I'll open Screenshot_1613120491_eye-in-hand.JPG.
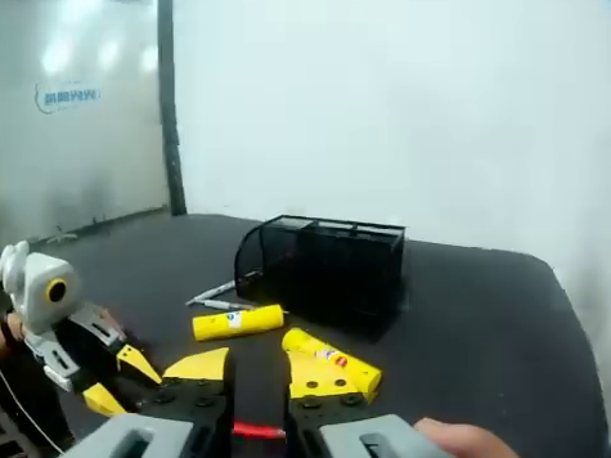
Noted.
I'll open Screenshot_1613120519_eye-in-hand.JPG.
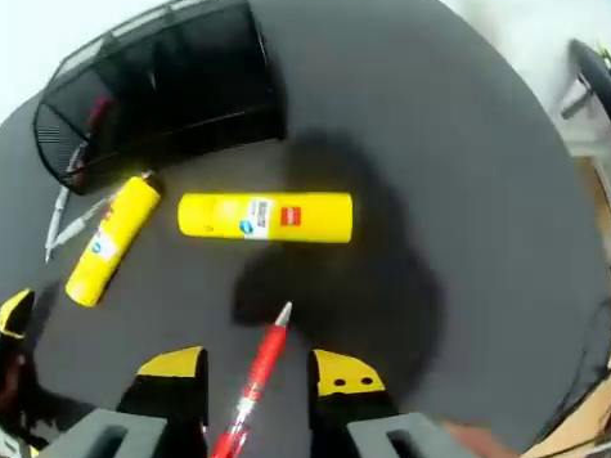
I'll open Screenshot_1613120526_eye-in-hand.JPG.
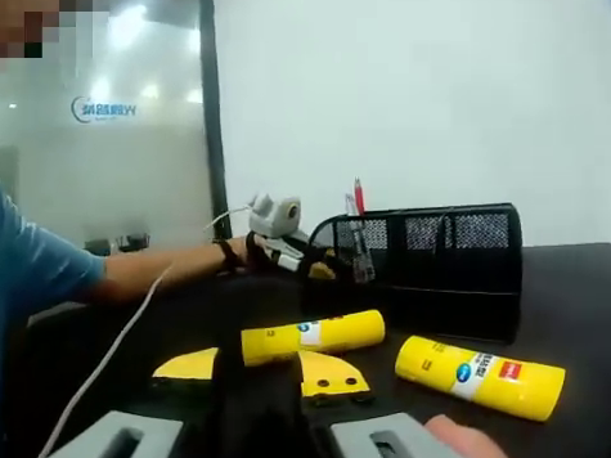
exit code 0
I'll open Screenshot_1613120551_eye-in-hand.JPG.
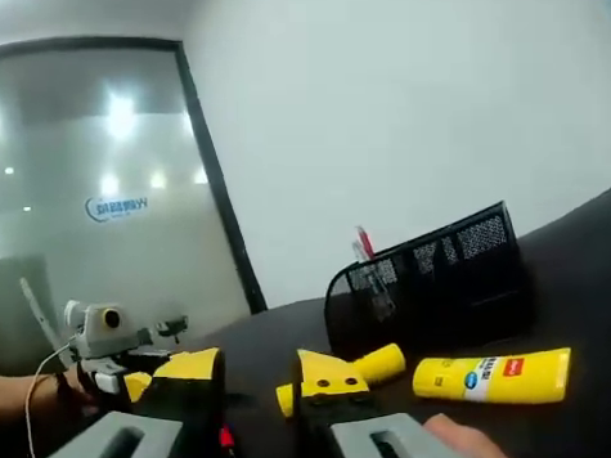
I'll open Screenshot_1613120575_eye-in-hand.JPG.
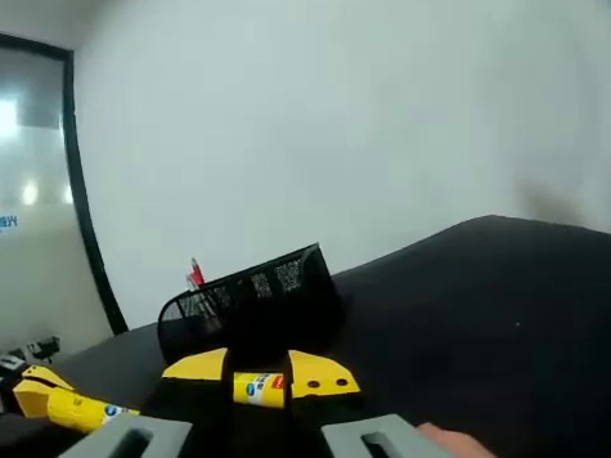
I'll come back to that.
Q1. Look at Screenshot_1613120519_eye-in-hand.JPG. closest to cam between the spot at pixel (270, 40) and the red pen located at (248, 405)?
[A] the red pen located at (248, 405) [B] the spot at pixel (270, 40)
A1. A

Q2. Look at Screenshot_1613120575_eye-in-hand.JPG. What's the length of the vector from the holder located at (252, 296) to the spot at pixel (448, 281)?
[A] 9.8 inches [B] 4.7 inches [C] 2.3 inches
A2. A

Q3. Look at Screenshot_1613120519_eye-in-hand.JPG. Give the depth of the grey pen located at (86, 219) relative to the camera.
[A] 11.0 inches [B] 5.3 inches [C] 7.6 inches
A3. C

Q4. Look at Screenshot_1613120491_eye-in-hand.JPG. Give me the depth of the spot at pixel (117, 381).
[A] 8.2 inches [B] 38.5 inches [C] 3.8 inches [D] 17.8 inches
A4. A

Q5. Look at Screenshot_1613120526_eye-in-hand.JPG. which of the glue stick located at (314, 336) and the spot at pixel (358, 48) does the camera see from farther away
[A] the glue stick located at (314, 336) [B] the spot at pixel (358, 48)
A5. B

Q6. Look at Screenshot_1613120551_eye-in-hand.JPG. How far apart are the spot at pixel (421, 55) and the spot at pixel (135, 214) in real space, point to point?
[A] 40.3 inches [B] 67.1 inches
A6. A

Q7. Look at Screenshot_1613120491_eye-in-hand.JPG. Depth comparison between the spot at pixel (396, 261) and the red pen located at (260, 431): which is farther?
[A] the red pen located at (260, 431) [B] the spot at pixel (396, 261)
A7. B

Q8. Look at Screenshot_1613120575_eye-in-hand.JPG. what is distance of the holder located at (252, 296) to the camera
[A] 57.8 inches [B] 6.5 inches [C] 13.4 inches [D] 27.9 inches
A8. C

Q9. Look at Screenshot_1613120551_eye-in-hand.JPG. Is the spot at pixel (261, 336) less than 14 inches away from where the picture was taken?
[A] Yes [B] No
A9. B

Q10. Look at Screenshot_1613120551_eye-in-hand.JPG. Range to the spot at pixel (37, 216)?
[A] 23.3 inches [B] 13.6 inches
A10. A

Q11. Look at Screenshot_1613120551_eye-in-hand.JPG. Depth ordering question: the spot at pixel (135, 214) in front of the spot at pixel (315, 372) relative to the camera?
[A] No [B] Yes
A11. A

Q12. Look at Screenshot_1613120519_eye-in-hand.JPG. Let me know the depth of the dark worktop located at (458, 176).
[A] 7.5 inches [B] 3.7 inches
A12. A

